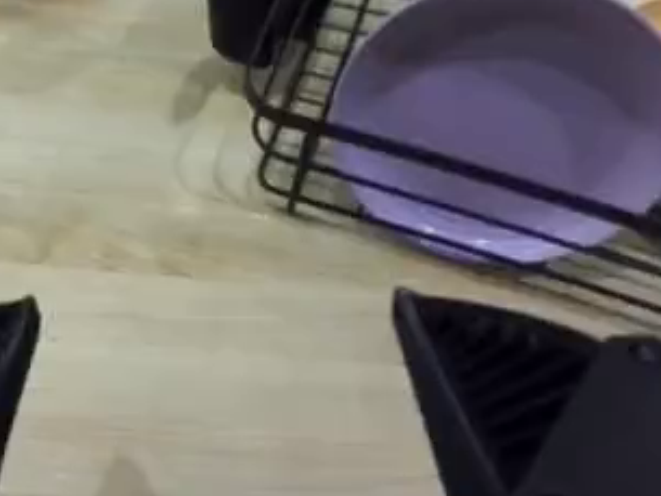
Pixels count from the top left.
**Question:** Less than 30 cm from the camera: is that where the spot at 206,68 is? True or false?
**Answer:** False.

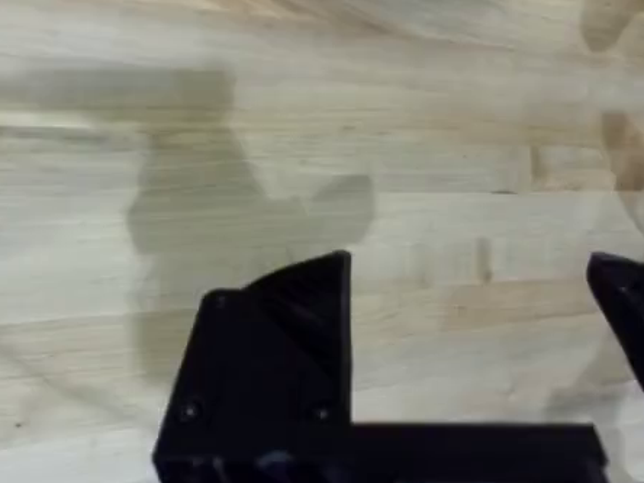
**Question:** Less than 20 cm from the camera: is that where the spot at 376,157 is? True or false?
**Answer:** False.

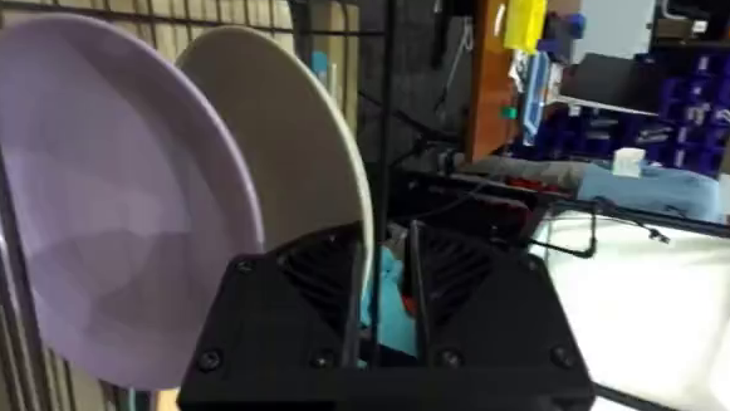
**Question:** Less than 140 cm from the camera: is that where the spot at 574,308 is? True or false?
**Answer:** False.

